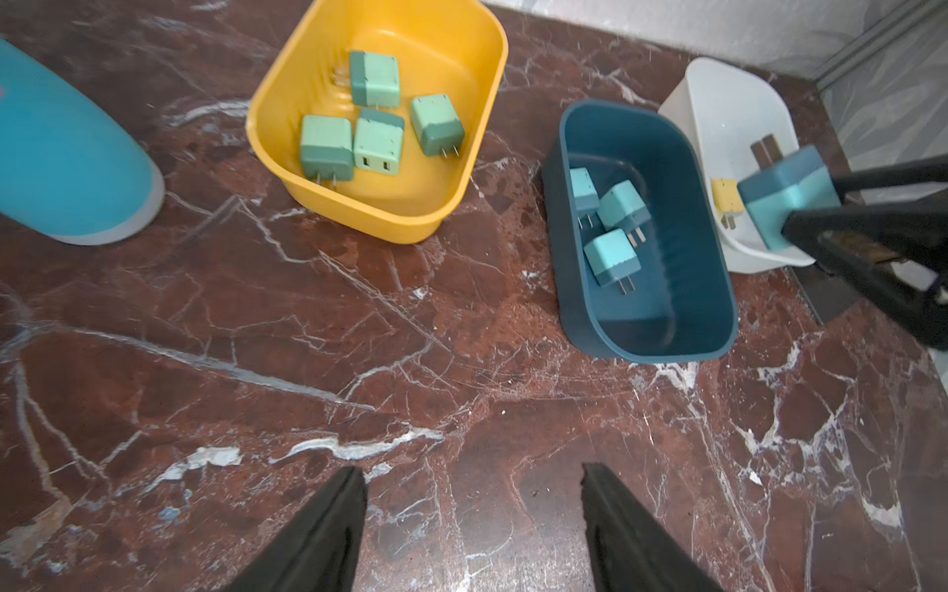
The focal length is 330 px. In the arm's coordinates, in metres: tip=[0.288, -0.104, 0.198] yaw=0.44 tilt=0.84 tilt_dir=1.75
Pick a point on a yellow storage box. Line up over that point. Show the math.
Yellow storage box: at (446, 40)
Spot straight below the gripper: (407, 439)
Offset right in the picture: about 0.013 m
Offset up in the picture: about 0.376 m
Picture right, in the arm's axes = (cos(yaw), sin(yaw)) = (cos(0.44), sin(0.44)) = (0.905, 0.426)
Picture up, in the arm's axes = (-sin(yaw), cos(yaw)) = (-0.426, 0.905)
Move = offset right * picture right + offset up * picture up = 0.013 * (0.905, 0.426) + 0.376 * (-0.426, 0.905) = (-0.148, 0.346) m
Goal = tip + move = (0.288, -0.104) + (-0.148, 0.346) = (0.140, 0.242) m
Length of the move = sqrt((-0.148)^2 + 0.346^2) = 0.376 m
Lined up to begin with (within 0.02 m)? 0.376 >= 0.02, so no
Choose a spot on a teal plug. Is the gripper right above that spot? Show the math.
Teal plug: at (610, 255)
Spot straight below the gripper: (407, 439)
Offset right in the picture: about 0.188 m
Offset up in the picture: about 0.159 m
Picture right, in the arm's axes = (cos(yaw), sin(yaw)) = (cos(0.44), sin(0.44)) = (0.905, 0.426)
Picture up, in the arm's axes = (-sin(yaw), cos(yaw)) = (-0.426, 0.905)
Move = offset right * picture right + offset up * picture up = 0.188 * (0.905, 0.426) + 0.159 * (-0.426, 0.905) = (0.102, 0.224) m
Goal = tip + move = (0.288, -0.104) + (0.102, 0.224) = (0.390, 0.120) m
Length of the move = sqrt(0.102^2 + 0.224^2) = 0.246 m
Lined up (within 0.02 m)? 0.246 >= 0.02, so no
